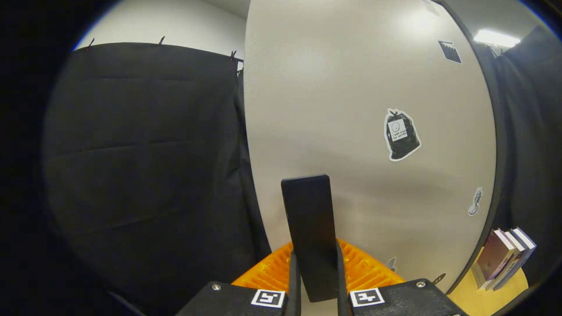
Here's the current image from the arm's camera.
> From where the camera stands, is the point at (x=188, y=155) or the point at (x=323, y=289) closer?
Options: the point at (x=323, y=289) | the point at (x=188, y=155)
the point at (x=323, y=289)
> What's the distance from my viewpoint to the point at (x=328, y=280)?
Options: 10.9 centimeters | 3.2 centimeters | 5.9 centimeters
10.9 centimeters
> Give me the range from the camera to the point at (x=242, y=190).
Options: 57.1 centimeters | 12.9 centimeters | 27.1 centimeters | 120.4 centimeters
120.4 centimeters
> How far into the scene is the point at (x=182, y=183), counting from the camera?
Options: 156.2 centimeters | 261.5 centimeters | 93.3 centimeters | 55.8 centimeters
93.3 centimeters
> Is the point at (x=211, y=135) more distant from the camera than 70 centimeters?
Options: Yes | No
Yes
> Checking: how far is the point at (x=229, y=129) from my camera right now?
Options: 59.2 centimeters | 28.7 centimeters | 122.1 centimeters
122.1 centimeters
